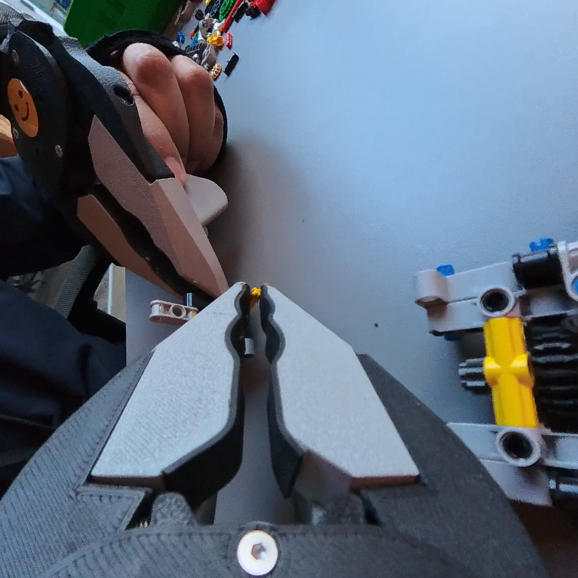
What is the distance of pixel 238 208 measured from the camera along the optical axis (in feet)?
0.732

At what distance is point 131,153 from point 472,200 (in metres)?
0.136

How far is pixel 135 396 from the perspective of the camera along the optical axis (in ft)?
0.247

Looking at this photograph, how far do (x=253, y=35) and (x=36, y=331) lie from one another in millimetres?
327

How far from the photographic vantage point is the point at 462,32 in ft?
0.492

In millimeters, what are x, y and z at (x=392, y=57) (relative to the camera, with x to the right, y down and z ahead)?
(45, -104, 172)

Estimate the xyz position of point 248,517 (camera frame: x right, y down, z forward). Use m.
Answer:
(-0.019, 0.102, 0.139)

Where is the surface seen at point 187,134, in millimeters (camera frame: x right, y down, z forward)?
(-59, -85, 195)

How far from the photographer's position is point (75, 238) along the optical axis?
0.408m

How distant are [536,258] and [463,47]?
0.107 meters

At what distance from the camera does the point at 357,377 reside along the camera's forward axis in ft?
0.288

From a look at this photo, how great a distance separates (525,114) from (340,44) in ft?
0.397

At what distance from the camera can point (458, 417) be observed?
0.103 metres

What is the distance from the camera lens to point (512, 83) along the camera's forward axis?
5.09 inches

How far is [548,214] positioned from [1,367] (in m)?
0.375

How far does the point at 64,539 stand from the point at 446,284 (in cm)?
10.3

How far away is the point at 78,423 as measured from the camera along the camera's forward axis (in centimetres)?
6.7

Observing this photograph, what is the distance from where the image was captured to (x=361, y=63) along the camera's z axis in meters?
0.186
